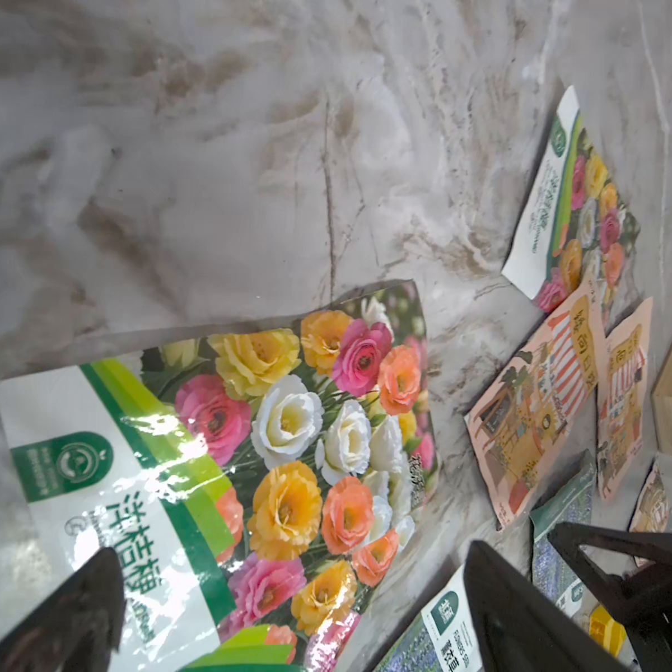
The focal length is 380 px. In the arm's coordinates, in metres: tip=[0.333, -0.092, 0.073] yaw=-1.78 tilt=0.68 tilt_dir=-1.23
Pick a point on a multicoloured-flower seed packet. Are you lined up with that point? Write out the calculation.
Multicoloured-flower seed packet: at (233, 456)
Spot straight below the gripper: (211, 478)
Gap right in the image ≈ 0.009 m
Gap up in the image ≈ 0.006 m
Image right, in the arm's axes = (cos(yaw), sin(yaw)) = (cos(-1.78), sin(-1.78)) = (-0.208, -0.978)
Image up, in the arm's axes = (-sin(yaw), cos(yaw)) = (0.978, -0.208)
Move = gap right · image right + gap up · image up = 0.009 · (-0.208, -0.978) + 0.006 · (0.978, -0.208) = (0.004, -0.010) m
Goal = tip + move = (0.333, -0.092) + (0.004, -0.010) = (0.337, -0.102) m
Length of the move = √(0.004² + (-0.010)²) = 0.011 m
Lined up (within 0.02 m)? 0.011 < 0.02, so yes
